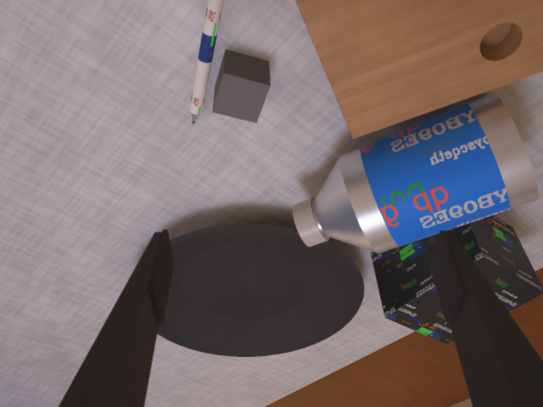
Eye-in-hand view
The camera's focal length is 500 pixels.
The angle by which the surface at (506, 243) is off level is 90 deg.
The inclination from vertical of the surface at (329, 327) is 56 deg.
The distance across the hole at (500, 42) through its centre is 0.8 inches.
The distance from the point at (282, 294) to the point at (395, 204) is 7.5 inches.
